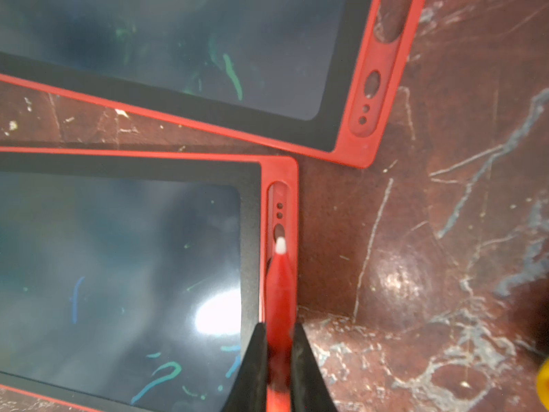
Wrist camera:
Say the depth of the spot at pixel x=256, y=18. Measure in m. 0.086 m or so.
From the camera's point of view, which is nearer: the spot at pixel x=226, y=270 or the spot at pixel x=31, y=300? Looks like the spot at pixel x=226, y=270.
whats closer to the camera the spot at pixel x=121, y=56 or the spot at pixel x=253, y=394 Looks like the spot at pixel x=253, y=394.
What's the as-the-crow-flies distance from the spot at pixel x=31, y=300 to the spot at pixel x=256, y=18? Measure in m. It's about 0.185 m.
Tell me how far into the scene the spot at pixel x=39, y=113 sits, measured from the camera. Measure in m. Looks like 0.116 m.
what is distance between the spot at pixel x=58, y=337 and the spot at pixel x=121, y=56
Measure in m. Somewhere around 0.149 m.
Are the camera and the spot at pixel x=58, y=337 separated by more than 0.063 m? yes
